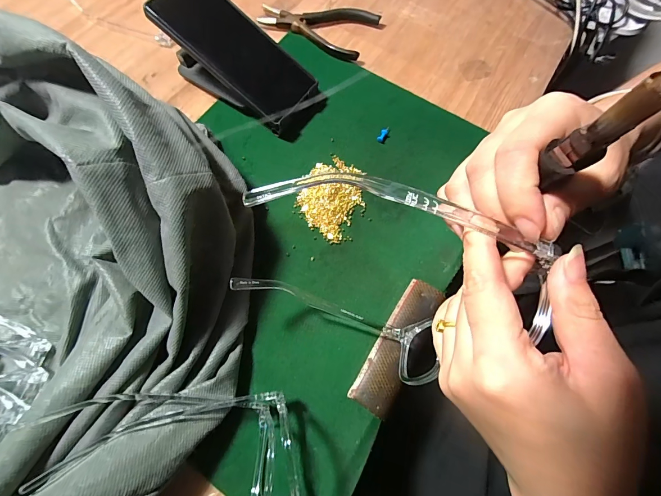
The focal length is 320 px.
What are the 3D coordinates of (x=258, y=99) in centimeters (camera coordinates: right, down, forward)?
(-7.4, -15.2, 32.5)

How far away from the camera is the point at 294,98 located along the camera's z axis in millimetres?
336

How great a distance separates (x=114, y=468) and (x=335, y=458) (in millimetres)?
147

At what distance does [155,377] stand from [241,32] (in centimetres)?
33.0

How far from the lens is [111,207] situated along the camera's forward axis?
0.196m

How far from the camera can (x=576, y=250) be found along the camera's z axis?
0.136 metres

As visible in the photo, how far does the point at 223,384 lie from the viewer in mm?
238

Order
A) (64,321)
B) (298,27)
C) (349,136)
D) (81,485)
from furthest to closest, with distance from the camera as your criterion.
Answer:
(298,27)
(349,136)
(64,321)
(81,485)

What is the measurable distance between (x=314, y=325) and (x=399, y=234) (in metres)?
0.120

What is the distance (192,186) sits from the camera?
21.2cm

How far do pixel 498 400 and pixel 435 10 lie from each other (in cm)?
48.7

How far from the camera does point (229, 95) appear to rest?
13.25 inches

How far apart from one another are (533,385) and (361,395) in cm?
16.5

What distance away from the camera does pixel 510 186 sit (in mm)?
137

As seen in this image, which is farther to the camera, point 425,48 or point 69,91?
point 425,48

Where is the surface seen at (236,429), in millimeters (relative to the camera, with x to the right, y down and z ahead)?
(-73, 142, 248)

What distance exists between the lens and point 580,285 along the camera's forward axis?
0.133 m

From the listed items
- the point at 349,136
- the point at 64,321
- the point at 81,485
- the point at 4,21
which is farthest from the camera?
the point at 349,136

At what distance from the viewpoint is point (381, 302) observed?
0.288 meters

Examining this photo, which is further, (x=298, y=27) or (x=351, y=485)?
(x=298, y=27)

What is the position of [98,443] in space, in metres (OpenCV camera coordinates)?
(-0.146, 0.123, 0.199)

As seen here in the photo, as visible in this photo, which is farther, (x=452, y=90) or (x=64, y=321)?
(x=452, y=90)

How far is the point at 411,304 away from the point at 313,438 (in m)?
0.135
